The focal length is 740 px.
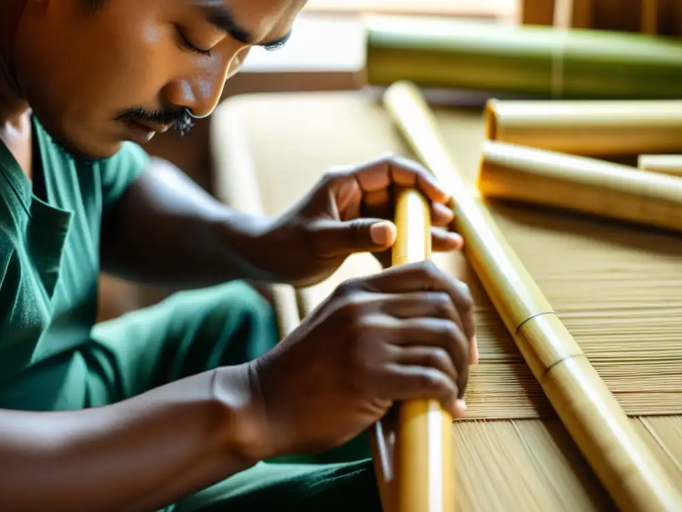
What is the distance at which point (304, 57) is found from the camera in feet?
4.74

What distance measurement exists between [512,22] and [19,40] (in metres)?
1.05

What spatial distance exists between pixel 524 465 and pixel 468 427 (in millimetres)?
47

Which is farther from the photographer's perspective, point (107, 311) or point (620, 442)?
point (107, 311)

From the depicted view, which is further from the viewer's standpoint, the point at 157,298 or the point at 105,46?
the point at 157,298

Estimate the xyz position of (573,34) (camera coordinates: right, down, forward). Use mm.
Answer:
(340, -323, 1073)

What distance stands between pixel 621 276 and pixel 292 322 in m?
0.30

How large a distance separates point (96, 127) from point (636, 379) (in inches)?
17.9

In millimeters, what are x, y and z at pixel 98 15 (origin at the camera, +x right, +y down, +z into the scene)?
(-170, -168, 516)

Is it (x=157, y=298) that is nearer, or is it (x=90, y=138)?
(x=90, y=138)

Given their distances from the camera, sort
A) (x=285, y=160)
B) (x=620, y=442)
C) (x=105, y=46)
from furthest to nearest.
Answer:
(x=285, y=160) > (x=105, y=46) > (x=620, y=442)

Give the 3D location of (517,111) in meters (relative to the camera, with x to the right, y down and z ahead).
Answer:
(0.21, -0.17, 0.86)

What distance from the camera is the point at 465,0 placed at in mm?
1612

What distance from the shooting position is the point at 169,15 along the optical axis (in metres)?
0.51

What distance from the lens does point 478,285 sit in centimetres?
67

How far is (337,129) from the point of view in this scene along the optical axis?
1.07 metres

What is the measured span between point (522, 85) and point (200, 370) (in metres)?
0.61

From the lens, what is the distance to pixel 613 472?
418 mm

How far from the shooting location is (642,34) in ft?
3.70

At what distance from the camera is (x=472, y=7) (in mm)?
1594

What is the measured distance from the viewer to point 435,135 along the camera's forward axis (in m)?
0.93

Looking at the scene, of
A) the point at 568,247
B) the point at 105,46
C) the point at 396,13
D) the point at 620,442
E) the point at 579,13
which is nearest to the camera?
the point at 620,442

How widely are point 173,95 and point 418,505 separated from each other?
349mm
